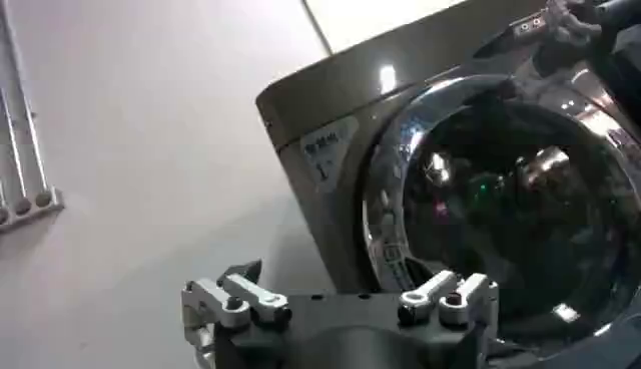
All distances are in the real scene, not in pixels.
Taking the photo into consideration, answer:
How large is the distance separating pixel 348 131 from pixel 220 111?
0.826m

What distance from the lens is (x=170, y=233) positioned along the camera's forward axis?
3.918ft

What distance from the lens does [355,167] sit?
62.5 centimetres

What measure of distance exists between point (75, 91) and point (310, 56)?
95.5 centimetres

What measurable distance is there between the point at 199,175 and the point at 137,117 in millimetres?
353

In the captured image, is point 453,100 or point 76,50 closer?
point 453,100

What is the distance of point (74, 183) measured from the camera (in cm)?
123.3

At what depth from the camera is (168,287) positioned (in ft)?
3.779

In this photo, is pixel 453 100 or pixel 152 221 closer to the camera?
pixel 453 100

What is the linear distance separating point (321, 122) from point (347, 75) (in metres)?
0.116

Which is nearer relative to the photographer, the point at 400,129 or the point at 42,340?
the point at 400,129

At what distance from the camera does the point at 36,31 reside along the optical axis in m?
1.371

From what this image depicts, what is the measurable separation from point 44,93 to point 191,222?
2.672 feet

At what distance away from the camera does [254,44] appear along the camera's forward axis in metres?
1.371

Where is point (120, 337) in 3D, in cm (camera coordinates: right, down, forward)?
(-68.0, 50.3, 111.0)

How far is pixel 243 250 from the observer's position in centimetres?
118.6

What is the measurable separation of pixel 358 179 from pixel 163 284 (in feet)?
2.918

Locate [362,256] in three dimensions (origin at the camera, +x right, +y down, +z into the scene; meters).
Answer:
(0.074, 0.122, 0.602)

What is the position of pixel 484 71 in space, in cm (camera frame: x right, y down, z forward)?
(33.8, -24.3, 68.3)

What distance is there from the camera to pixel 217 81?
4.363 ft

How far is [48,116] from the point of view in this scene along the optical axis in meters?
1.291
